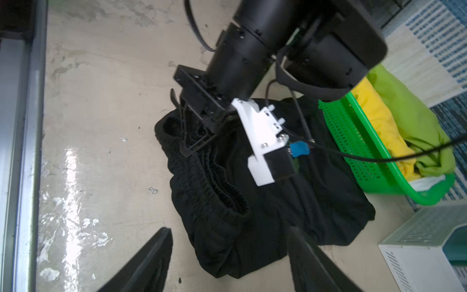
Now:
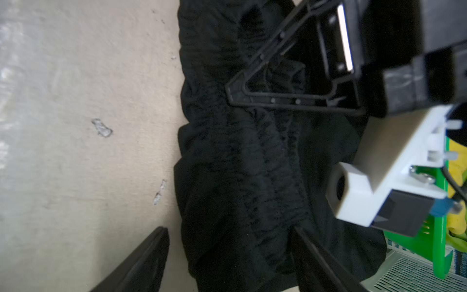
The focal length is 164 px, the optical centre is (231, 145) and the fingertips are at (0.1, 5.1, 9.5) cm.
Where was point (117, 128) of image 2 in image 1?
[158, 188]
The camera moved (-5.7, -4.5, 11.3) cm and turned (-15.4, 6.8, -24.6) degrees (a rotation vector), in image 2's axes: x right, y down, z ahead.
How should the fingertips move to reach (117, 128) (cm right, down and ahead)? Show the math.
In image 1: (158, 188)
Lens distortion: small, but non-square pixels can throw off triangulation
Depth: about 9.9 cm
Right of the camera = (x - centre x) * depth / focal length = (117 - 231) * 9.9 / 164 = -6.9 cm
Down from the camera = (y - centre y) * depth / focal length = (128 - 145) * 9.9 / 164 = -1.0 cm
From the fingertips = (right, down, depth) - fingertips = (-6.9, -1.0, 9.9) - (0.1, 5.1, 9.5) = (-7.0, -6.1, 0.4) cm
Between the fingers? no
